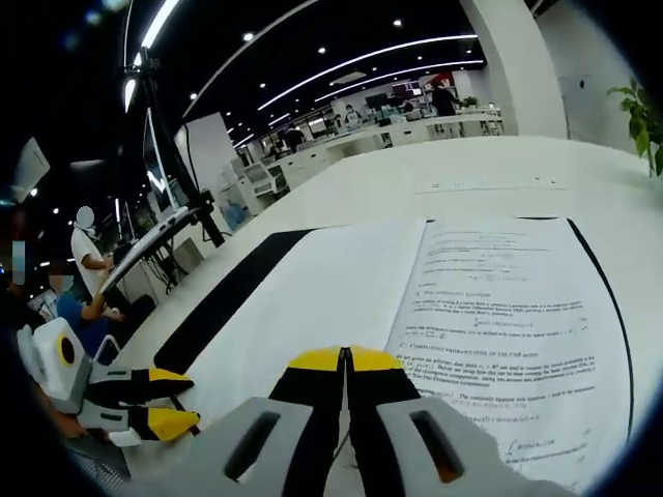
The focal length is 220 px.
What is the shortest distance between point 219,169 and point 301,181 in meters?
2.507

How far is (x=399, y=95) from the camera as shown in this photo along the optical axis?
12.155ft

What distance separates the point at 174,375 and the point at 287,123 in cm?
634.7

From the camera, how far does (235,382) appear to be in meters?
0.141

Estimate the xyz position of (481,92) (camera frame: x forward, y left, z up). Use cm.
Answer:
(374.4, -380.3, 437.4)

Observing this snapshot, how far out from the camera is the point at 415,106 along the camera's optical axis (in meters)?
3.527

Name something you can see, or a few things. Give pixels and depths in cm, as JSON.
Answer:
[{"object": "printed page", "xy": [509, 301], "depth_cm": 11.3}]

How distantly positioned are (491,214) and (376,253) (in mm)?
155

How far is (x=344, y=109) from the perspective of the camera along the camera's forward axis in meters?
4.854

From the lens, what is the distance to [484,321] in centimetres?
11.2

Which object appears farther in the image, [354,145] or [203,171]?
[203,171]

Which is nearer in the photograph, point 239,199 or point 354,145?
point 354,145

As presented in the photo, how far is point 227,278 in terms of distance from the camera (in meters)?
0.320

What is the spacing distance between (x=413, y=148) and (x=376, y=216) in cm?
56.6

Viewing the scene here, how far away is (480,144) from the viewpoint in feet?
1.764

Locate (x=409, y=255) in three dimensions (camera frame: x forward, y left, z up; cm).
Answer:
(19.9, -6.5, -0.1)

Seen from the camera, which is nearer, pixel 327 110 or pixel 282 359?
pixel 282 359

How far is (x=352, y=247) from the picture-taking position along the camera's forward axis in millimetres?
254
